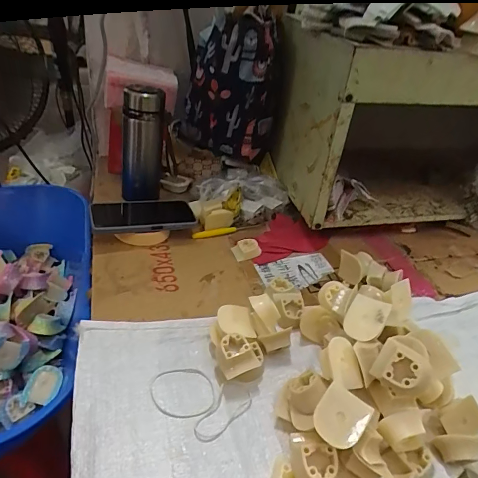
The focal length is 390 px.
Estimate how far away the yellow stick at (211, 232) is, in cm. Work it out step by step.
Opposite edges: (191, 236), (236, 229)
Real span ≈ 7.8 cm
Apparent span = sqrt((236 - 191)^2 + (236 - 229)^2) = 46 px
Distance from the camera = focal length * real span / apparent span = 390 * 7.8 / 46 = 66.1 cm
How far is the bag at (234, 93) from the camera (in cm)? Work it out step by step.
Opposite edges: (251, 6), (220, 156)
Real span ≈ 27.1 cm
Apparent span = sqrt((251 - 220)^2 + (156 - 6)^2) = 153 px
Distance from the camera = focal length * real span / apparent span = 390 * 27.1 / 153 = 69.1 cm
